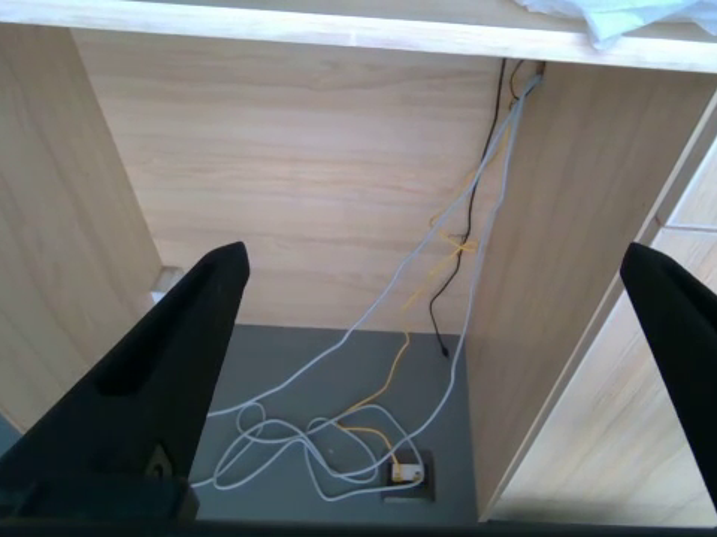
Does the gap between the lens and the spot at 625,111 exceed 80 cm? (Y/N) N
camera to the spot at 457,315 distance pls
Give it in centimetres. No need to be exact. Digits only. 116
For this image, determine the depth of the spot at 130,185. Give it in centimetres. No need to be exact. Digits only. 100
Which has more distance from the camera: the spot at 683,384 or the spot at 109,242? spot at 109,242
